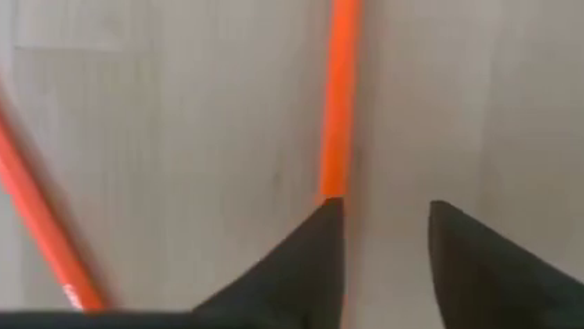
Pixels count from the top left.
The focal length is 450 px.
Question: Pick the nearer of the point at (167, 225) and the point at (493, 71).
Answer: point at (493, 71)

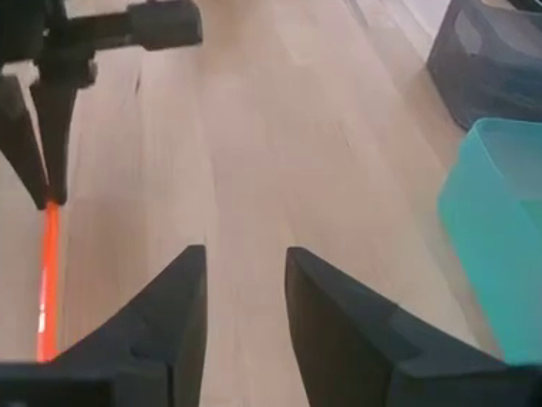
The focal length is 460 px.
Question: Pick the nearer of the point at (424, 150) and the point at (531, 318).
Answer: point at (531, 318)

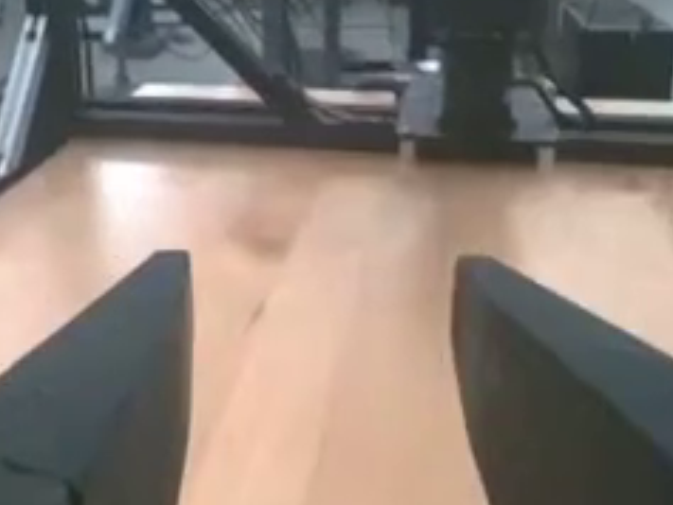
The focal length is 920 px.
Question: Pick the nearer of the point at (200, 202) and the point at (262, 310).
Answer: point at (262, 310)

